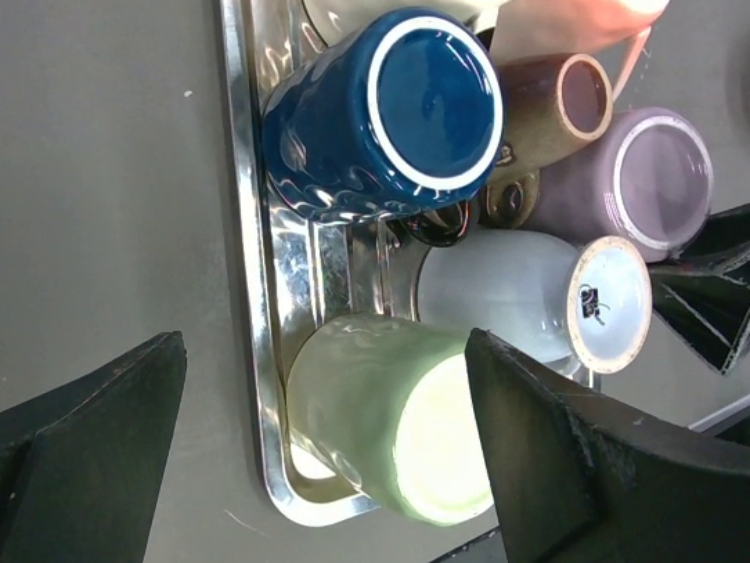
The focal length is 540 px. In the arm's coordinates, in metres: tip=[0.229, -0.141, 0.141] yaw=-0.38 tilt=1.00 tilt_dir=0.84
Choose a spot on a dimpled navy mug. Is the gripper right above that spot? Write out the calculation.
Dimpled navy mug: at (385, 129)
Going straight down, the gripper lands at: (201, 326)
Gap right in the picture ~ 0.047 m
Gap up in the picture ~ 0.078 m
Picture right, in the arm's axes = (cos(yaw), sin(yaw)) = (cos(-0.38), sin(-0.38)) = (0.929, -0.371)
Picture up, in the arm's axes = (-sin(yaw), cos(yaw)) = (0.371, 0.929)
Move = gap right * picture right + gap up * picture up = 0.047 * (0.929, -0.371) + 0.078 * (0.371, 0.929) = (0.073, 0.055) m
Goal = tip + move = (0.229, -0.141) + (0.073, 0.055) = (0.302, -0.086) m
Length of the move = sqrt(0.073**2 + 0.055**2) = 0.091 m
Lined up (within 0.02 m)? 0.091 >= 0.02, so no
